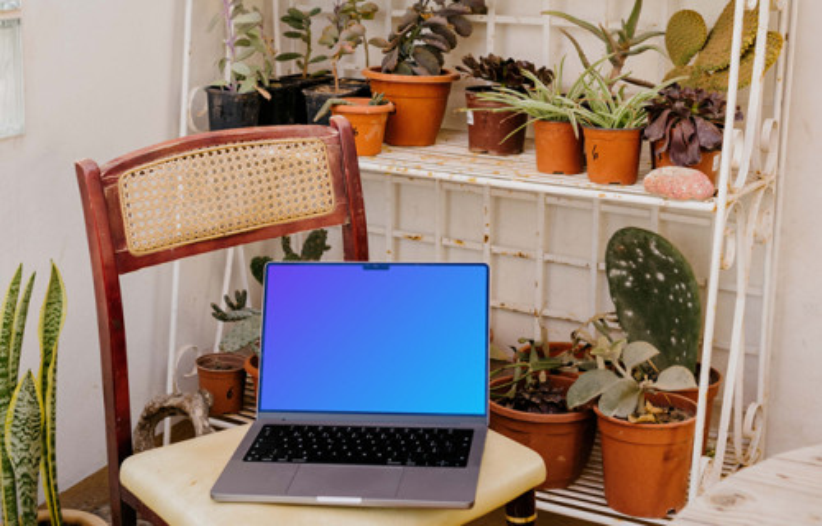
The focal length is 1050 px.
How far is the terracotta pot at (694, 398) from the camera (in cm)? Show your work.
Endpoints: (720, 373), (702, 453)
Physical size ≈ 16.9 cm
Size in pixels = √((720 - 702)² + (453 - 373)²) = 82 px
Depth = focal length × physical size / size in pixels = 1050 × 16.9 / 82 = 216.4 cm
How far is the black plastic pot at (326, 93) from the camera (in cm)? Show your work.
Endpoints: (304, 108), (369, 94)
Physical size ≈ 14.4 cm
Size in pixels = √((369 - 304)² + (108 - 94)²) = 66 px
Depth = focal length × physical size / size in pixels = 1050 × 14.4 / 66 = 229.1 cm
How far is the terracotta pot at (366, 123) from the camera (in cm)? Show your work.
Endpoints: (331, 110), (394, 110)
Physical size ≈ 13.1 cm
Size in pixels = 394 - 331 = 63 px
Depth = focal length × physical size / size in pixels = 1050 × 13.1 / 63 = 218.3 cm
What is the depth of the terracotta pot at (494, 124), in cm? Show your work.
Endpoints: (490, 86), (490, 154)
Physical size ≈ 14.2 cm
Size in pixels = 154 - 86 = 68 px
Depth = focal length × physical size / size in pixels = 1050 × 14.2 / 68 = 219.3 cm
